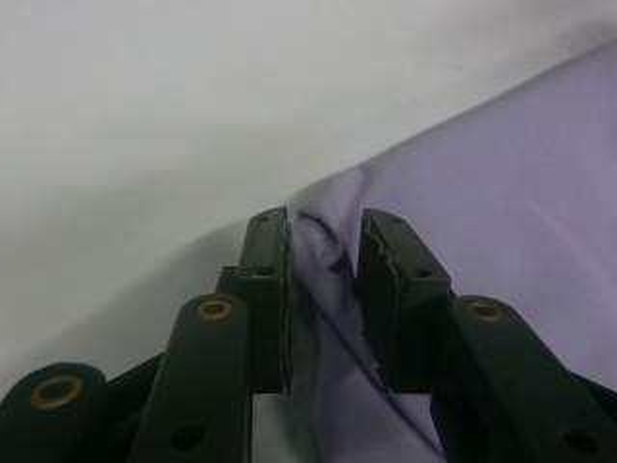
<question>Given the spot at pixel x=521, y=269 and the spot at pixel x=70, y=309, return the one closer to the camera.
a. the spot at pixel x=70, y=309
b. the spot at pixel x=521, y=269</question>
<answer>a. the spot at pixel x=70, y=309</answer>
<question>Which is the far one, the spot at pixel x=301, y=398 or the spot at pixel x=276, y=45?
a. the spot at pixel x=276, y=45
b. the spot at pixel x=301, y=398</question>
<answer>a. the spot at pixel x=276, y=45</answer>
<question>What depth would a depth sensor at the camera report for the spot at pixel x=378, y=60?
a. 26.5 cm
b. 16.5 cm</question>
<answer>b. 16.5 cm</answer>
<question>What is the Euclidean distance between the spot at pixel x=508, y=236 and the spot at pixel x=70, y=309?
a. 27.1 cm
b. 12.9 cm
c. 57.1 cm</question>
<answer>b. 12.9 cm</answer>
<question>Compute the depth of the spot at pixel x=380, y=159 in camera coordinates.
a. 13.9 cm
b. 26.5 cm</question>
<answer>a. 13.9 cm</answer>
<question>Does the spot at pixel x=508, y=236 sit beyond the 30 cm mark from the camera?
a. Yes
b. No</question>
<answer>b. No</answer>
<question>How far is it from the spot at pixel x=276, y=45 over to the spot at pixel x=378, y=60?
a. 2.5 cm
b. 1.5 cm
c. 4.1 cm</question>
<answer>c. 4.1 cm</answer>
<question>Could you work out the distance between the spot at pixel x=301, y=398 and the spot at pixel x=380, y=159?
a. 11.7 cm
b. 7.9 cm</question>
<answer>b. 7.9 cm</answer>
